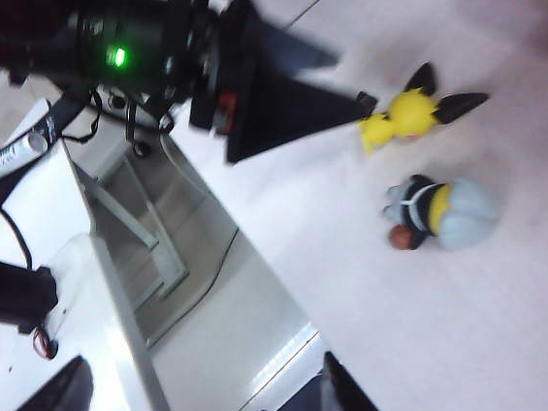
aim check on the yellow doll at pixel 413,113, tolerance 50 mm No.
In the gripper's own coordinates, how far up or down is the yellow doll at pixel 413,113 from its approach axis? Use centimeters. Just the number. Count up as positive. -2.3
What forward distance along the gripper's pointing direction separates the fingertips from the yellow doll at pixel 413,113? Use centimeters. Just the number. 20.4
